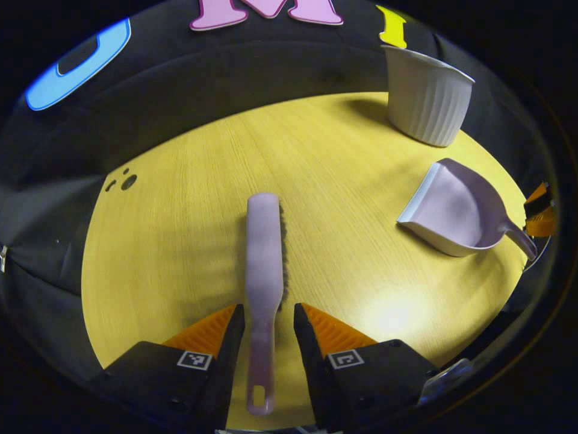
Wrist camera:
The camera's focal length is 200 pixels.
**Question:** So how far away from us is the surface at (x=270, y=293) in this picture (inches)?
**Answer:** I'd estimate 5.6 in.

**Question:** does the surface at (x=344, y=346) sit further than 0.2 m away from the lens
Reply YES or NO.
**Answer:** NO

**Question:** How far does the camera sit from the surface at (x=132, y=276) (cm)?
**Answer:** Looks like 19.4 cm.

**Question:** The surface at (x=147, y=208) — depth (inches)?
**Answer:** Close to 10.0 in.

